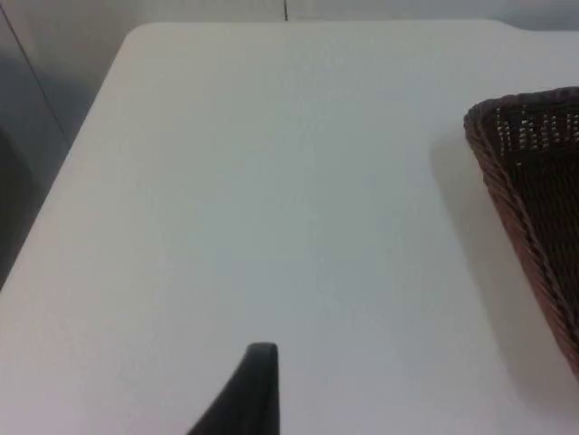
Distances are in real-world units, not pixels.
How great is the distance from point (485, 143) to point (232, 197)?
0.24 meters

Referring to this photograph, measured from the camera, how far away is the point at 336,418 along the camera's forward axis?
1.321 feet

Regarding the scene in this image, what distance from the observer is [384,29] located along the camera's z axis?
72.4 cm

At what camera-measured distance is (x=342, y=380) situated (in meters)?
0.42

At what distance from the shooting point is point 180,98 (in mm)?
656

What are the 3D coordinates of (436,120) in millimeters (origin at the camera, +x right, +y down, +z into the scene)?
(156, -117, 606)

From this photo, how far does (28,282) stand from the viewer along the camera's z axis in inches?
19.49

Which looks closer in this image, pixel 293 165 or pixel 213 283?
pixel 213 283

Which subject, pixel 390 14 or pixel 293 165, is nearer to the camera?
pixel 293 165

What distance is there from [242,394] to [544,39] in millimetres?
704

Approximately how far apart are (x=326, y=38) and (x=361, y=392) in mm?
477

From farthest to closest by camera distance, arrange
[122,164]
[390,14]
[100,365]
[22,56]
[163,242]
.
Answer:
[22,56] > [390,14] > [122,164] > [163,242] > [100,365]

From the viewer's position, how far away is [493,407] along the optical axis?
0.40 meters

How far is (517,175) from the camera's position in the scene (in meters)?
0.54

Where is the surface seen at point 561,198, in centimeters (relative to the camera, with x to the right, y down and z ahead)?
(24.9, -2.7, 52.0)

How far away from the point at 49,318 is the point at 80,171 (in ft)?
0.58

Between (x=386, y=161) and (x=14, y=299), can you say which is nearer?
(x=14, y=299)

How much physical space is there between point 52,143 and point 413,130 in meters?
0.65

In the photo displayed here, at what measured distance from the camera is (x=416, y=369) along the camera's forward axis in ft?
1.39

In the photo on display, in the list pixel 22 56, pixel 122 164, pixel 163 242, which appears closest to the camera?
pixel 163 242

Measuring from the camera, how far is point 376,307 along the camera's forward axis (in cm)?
46.0

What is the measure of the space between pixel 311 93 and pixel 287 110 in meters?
0.04

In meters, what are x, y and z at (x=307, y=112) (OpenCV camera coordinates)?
(0.016, -0.129, 0.626)
